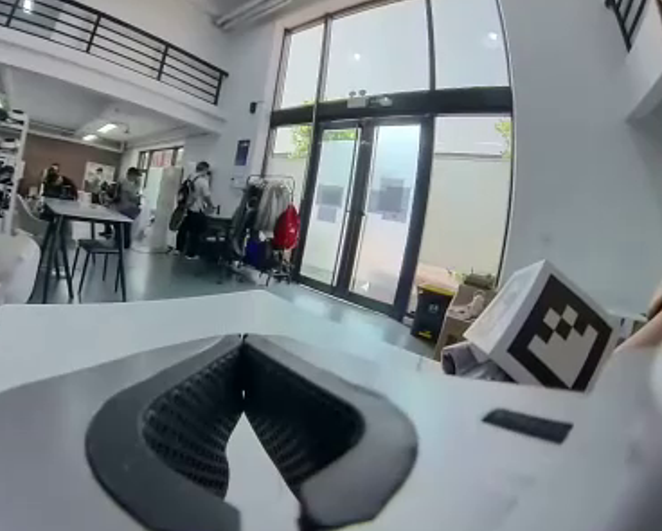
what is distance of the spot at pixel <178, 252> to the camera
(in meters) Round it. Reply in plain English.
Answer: The spot at pixel <178, 252> has a depth from the camera of 4.1m.
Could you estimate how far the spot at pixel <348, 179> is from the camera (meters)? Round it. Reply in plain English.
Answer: Relative to the camera, the spot at pixel <348, 179> sits at a depth of 3.6m.
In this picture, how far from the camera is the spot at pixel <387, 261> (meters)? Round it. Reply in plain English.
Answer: The distance between the camera and the spot at pixel <387, 261> comes out to 3.5m.
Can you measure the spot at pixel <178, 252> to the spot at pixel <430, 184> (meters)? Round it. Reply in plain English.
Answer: Going straight from the spot at pixel <178, 252> to the spot at pixel <430, 184> covers 3.9m.
